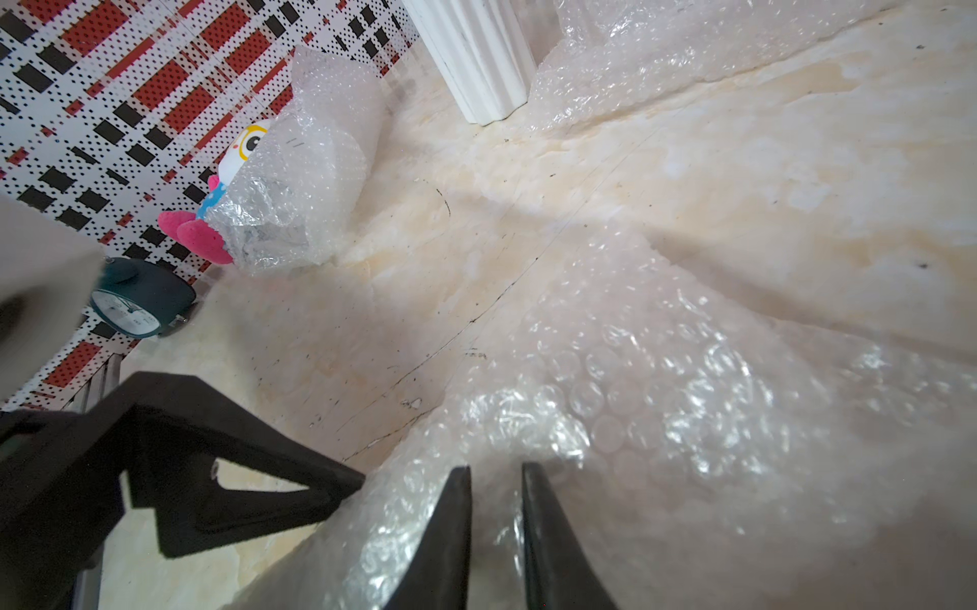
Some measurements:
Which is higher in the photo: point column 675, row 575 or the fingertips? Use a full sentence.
In the photo, the fingertips appear higher than point column 675, row 575.
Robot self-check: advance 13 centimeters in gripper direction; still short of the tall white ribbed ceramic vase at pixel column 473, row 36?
yes
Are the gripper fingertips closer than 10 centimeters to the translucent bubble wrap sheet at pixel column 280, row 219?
no
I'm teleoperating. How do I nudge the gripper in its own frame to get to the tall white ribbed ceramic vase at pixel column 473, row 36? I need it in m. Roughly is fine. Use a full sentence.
Measured from the fingertips in the end effector's frame, the tall white ribbed ceramic vase at pixel column 473, row 36 lies 0.02 meters to the left, 0.14 meters up and 0.26 meters forward.
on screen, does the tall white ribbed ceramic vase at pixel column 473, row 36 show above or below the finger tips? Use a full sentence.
In the picture, the tall white ribbed ceramic vase at pixel column 473, row 36 is above the finger tips.
